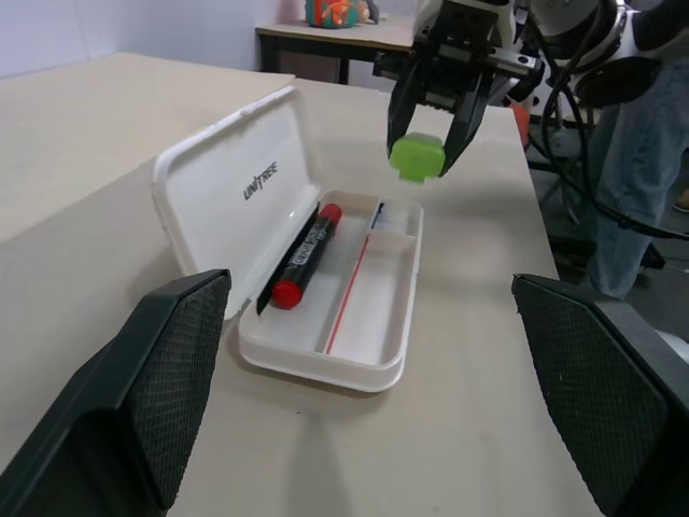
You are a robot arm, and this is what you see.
Tell me whether the spot at (657,360) is closer to the camera than the spot at (617,29).
(1) Yes
(2) No
1

Is it the case that the spot at (265,343) lies farther from the camera than the spot at (453,107)?
(1) Yes
(2) No
2

Is the spot at (334,219) more distant from the camera than 500mm?
(1) Yes
(2) No
2

What distance is the spot at (467,66) from the camera at?
(1) 1099mm
(2) 277mm
(3) 2187mm
(4) 552mm
2

How far into the scene is the spot at (187,260), counting from the camera?
(1) 630mm
(2) 184mm
(3) 99mm
(4) 340mm
2

